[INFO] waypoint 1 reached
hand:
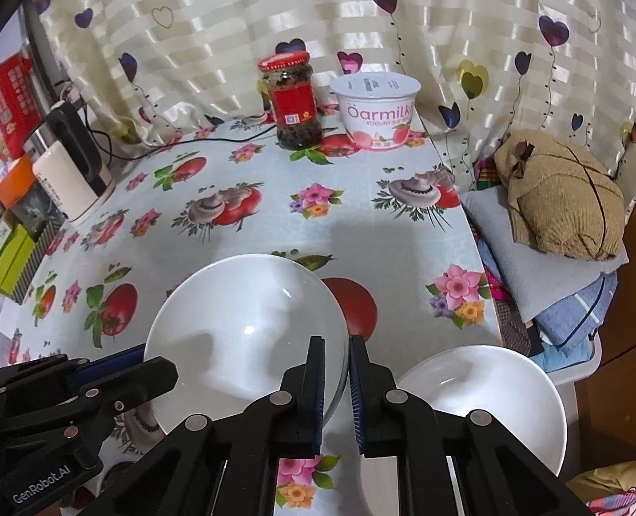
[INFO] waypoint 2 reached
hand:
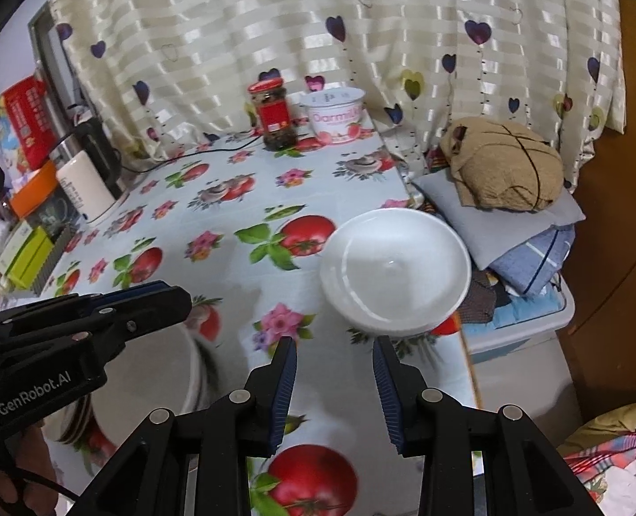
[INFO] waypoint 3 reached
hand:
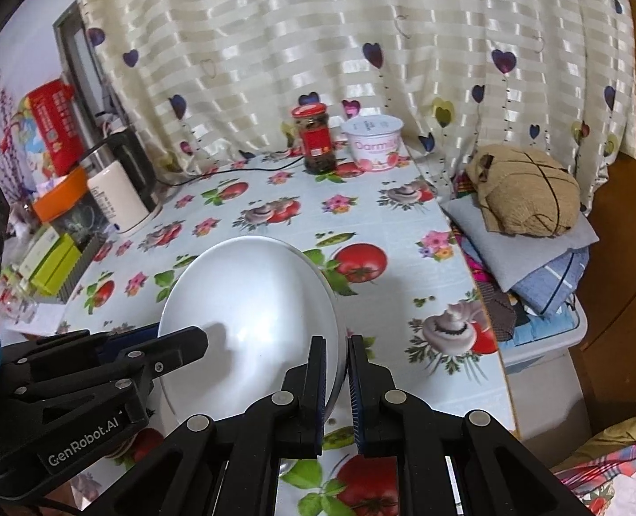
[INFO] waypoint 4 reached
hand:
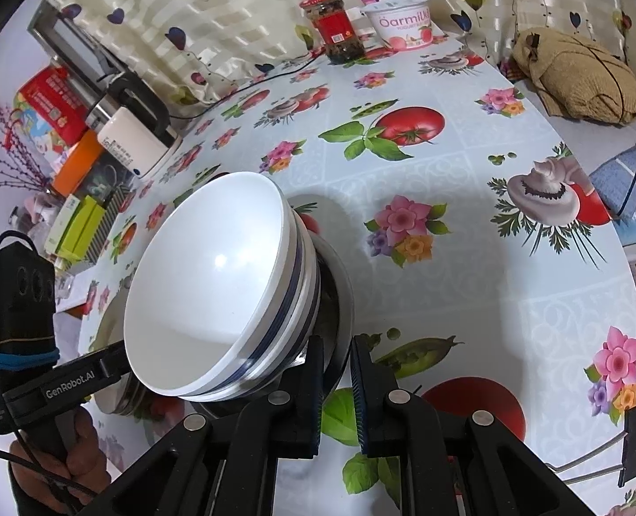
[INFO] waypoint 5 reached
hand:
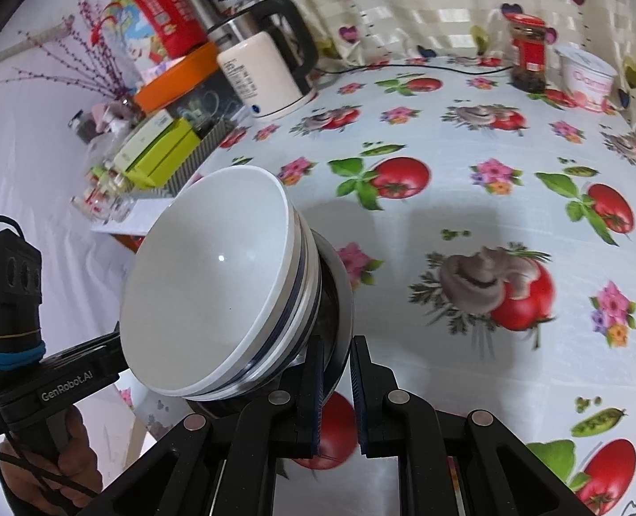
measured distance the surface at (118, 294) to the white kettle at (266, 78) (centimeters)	106.2
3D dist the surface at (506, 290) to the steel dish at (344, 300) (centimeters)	13.8
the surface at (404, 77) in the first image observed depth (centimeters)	30.0
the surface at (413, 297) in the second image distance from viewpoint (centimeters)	20.6
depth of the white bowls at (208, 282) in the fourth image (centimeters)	15.6
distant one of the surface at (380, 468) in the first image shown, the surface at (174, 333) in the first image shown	surface at (174, 333) in the first image shown
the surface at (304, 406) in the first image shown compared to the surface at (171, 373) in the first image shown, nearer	surface at (304, 406) in the first image shown
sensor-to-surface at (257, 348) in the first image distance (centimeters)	16.1
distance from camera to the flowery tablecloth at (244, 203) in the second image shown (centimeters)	38.6
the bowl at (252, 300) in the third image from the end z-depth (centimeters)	16.0
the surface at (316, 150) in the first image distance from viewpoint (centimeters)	35.7
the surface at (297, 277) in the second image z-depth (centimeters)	27.4
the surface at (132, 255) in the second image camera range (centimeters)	36.8
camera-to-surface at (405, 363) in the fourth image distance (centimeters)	13.6
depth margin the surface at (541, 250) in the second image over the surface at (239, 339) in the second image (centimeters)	19.8
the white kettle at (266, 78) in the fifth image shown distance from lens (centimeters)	41.5
